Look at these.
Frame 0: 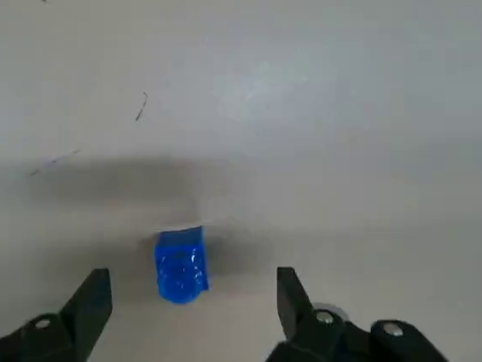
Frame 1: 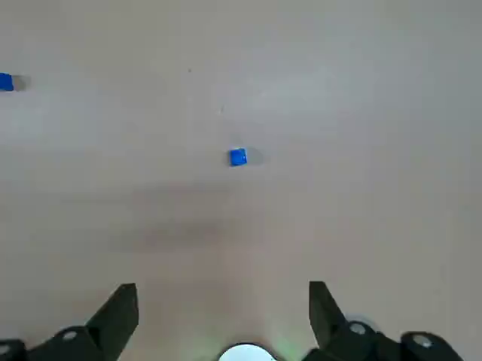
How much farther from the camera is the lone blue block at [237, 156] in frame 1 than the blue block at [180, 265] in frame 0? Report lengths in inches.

15.8 in.

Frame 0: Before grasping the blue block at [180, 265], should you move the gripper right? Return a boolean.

False

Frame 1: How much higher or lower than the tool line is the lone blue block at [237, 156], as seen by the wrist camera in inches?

2.1 in up.

